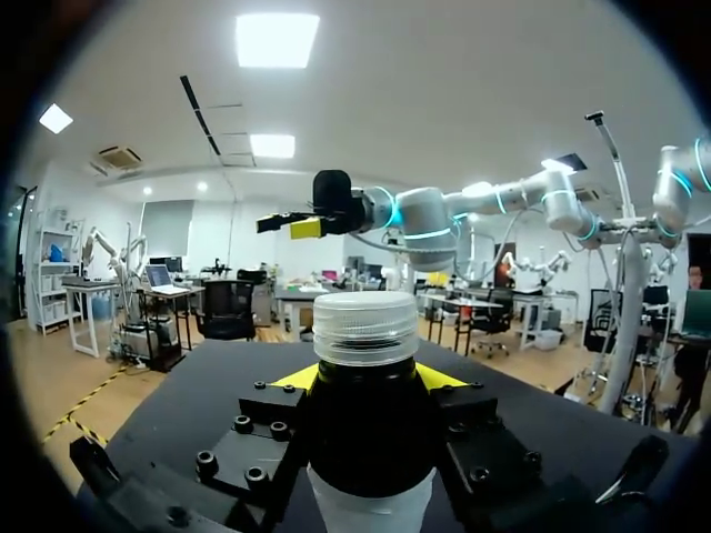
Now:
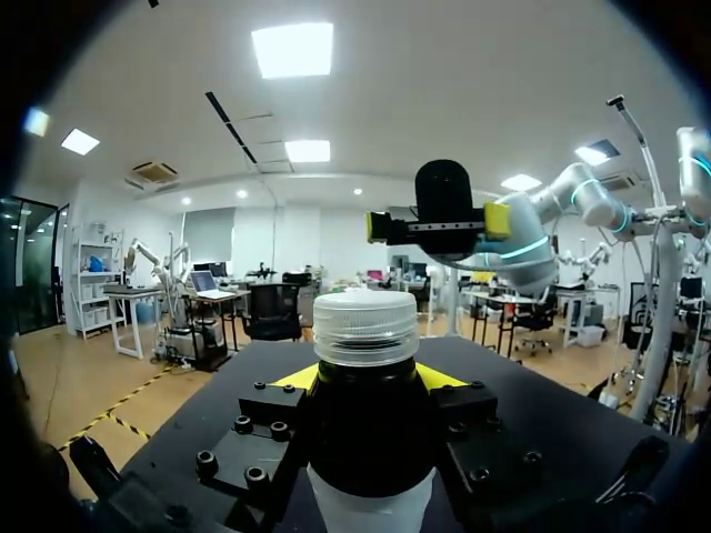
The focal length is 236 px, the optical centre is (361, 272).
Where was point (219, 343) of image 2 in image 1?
[173, 342]
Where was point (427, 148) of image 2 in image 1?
[392, 150]
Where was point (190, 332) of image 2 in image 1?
[144, 330]
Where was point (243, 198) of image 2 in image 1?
[203, 190]
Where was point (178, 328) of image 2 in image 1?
[132, 325]
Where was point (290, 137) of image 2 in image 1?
[256, 129]
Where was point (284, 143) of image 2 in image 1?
[250, 136]
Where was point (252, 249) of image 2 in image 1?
[208, 244]
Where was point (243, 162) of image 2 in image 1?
[207, 153]
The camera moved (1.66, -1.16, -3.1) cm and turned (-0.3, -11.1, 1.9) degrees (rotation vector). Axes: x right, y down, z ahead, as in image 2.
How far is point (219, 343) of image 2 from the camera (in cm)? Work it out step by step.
Same point in image 1: (173, 342)
Lens distortion: too large to triangulate
Depth ≈ 189.1 cm
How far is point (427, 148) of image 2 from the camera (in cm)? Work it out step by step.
Same point in image 1: (392, 150)
Lens distortion: too large to triangulate
Depth ≈ 223.4 cm
